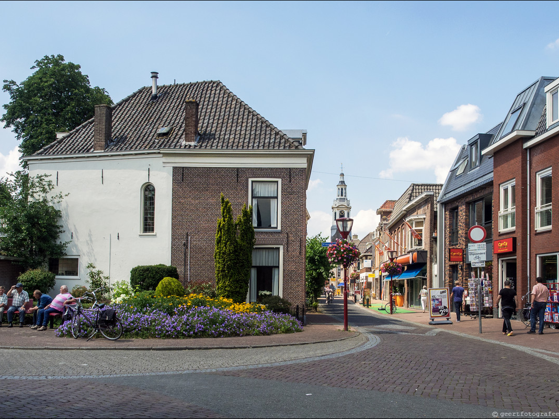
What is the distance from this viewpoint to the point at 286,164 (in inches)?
851

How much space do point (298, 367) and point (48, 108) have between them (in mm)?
25776

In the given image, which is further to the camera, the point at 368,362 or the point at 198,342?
the point at 198,342

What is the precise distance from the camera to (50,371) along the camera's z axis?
8630mm

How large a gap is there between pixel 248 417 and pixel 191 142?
57.2 ft

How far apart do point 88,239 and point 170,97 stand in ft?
26.6

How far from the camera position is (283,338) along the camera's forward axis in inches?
579

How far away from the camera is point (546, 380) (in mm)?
8700

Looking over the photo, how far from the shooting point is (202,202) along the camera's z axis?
21.8m

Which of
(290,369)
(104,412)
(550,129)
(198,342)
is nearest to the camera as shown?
(104,412)

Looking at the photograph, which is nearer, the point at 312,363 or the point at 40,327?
the point at 312,363

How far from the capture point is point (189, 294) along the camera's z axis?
19846 mm

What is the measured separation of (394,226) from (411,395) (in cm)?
4393

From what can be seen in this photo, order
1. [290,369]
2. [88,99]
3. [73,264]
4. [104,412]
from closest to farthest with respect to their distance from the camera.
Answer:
1. [104,412]
2. [290,369]
3. [73,264]
4. [88,99]

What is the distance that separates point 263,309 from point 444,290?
879 cm

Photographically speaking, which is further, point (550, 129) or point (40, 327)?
point (550, 129)

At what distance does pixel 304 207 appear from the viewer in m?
21.5

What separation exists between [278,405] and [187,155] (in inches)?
651

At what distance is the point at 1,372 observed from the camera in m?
7.93

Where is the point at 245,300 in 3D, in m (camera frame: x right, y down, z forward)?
(-1.30, 3.49, 20.32)

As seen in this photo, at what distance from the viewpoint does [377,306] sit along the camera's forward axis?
42953 mm

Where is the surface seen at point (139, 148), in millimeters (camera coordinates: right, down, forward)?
(-6010, -2644, 22768)

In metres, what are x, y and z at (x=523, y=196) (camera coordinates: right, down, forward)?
(9.52, -0.52, 21.00)
